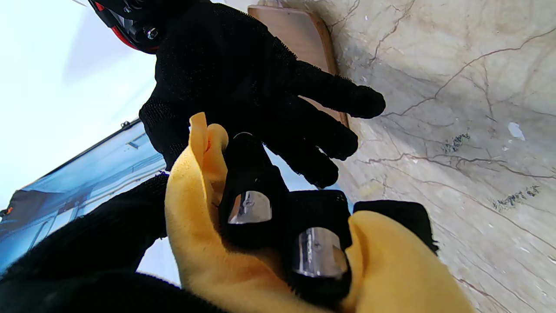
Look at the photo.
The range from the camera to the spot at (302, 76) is 0.17 metres.
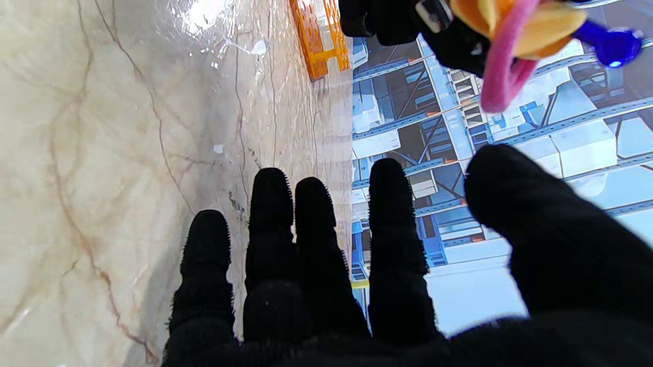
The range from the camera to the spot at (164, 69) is 0.17 metres.
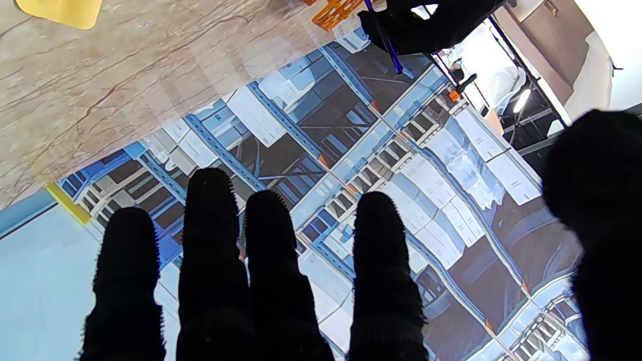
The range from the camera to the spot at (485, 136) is 1.04 metres.
